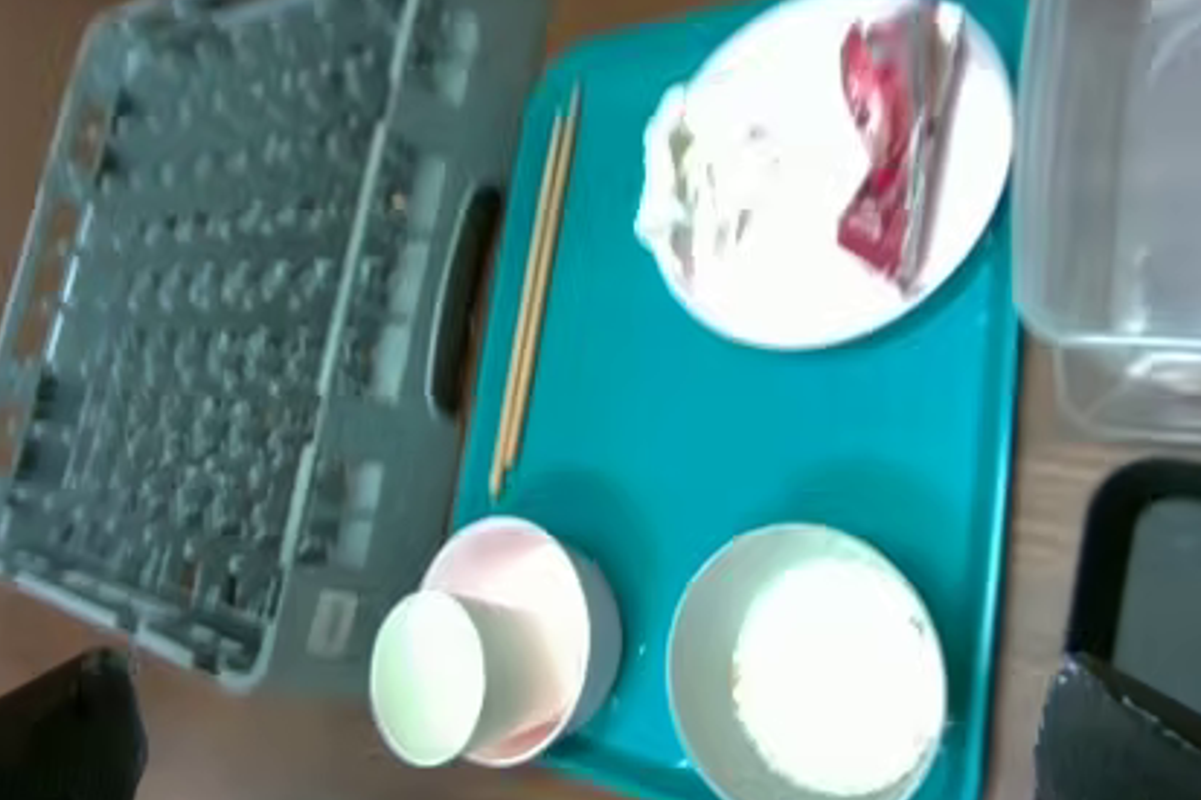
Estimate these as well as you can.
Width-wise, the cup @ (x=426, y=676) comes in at 9cm.
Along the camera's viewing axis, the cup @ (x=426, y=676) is 44cm out.
